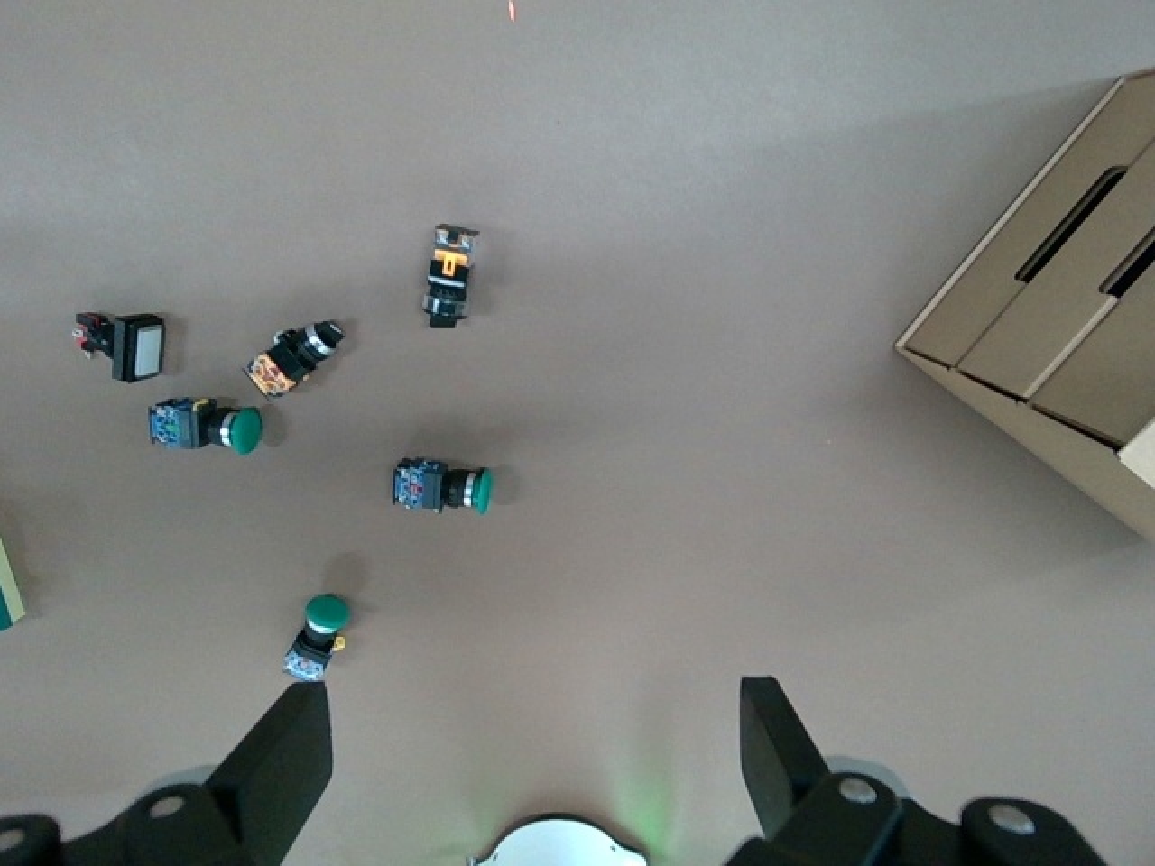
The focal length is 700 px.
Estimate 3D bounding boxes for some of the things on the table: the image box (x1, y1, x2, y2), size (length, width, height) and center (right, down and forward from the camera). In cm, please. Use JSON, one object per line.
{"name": "black white plastic object", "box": [72, 312, 166, 382], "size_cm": [6.4, 4.9, 3.2], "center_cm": [-36.1, -7.2, 54.7]}
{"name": "small bottle teal cap", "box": [229, 408, 263, 455], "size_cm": [3.3, 1.4, 3.3], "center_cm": [-26.8, -0.4, 56.9]}
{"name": "small bottle teal cap", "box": [305, 594, 350, 633], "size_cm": [3.5, 1.9, 3.2], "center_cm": [-22.0, 15.9, 62.5]}

